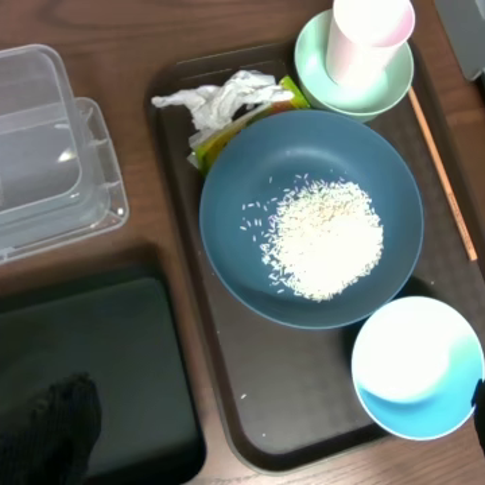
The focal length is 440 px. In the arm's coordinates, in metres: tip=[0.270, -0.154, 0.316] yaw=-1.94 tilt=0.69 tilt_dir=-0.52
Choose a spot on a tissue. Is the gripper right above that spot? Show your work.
Tissue: pixel (218, 100)
Spot straight below the gripper: (243, 357)
Error right in the picture ≈ -0.031 m
Error up in the picture ≈ 0.235 m
Picture right, in the arm's axes = (cos(yaw), sin(yaw)) = (cos(-1.94), sin(-1.94)) = (-0.361, -0.933)
Picture up, in the arm's axes = (-sin(yaw), cos(yaw)) = (0.933, -0.361)
Move = error right × picture right + error up × picture up = -0.031 × (-0.361, -0.933) + 0.235 × (0.933, -0.361) = (0.230, -0.056) m
Target = tip + move = (0.270, -0.154) + (0.230, -0.056) = (0.500, -0.210) m
Length of the move = √(0.230² + (-0.056)²) = 0.237 m
Lined up (within 0.02 m)? 0.237 ≥ 0.02, so no
